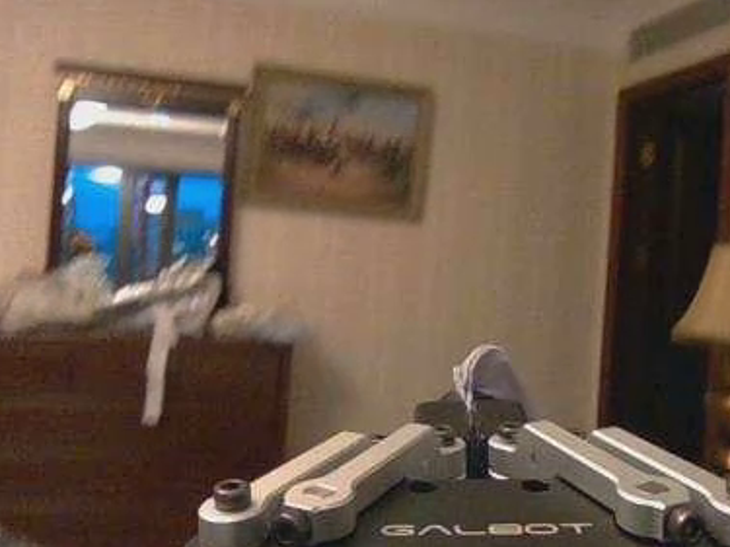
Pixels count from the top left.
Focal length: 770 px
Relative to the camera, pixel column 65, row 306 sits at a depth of 2.84 m.
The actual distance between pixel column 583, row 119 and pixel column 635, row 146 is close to 0.29 m.
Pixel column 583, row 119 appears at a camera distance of 3.74 m.
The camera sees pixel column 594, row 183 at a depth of 3.77 m.
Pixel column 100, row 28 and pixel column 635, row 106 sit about 2.44 m from each other.
